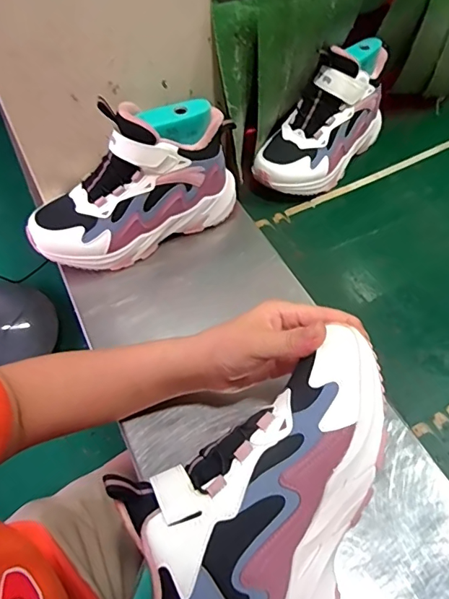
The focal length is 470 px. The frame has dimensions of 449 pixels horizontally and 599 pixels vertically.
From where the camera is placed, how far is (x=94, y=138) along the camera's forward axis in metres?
0.515

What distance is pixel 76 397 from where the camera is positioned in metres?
0.398

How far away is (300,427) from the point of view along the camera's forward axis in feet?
0.999

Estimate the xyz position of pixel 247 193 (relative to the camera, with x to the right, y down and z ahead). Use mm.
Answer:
(32, -148, 661)

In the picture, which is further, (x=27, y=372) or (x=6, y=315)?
(x=6, y=315)

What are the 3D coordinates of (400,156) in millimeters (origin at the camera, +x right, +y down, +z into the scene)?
(261, -212, 703)

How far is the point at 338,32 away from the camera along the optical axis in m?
0.583

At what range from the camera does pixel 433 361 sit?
507mm

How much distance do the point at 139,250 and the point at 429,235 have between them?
1.216ft

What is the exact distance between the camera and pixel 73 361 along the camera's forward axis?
0.417 meters

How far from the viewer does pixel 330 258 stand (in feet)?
1.955

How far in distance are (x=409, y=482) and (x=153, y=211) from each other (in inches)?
14.52

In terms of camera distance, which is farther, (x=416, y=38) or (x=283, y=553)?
(x=416, y=38)

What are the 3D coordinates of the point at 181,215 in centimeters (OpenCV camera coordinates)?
(-5.0, -9.7, 54.7)

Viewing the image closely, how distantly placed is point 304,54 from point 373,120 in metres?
0.166

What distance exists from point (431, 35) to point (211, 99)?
0.336m

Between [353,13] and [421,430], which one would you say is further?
[353,13]

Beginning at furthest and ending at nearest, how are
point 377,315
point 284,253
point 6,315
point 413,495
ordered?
point 6,315, point 284,253, point 377,315, point 413,495

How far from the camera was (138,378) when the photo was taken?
0.393 meters

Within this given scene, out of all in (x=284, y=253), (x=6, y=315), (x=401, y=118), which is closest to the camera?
(x=284, y=253)

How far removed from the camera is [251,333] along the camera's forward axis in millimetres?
365

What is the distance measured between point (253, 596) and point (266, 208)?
466mm

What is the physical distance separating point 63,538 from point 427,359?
1.485 feet
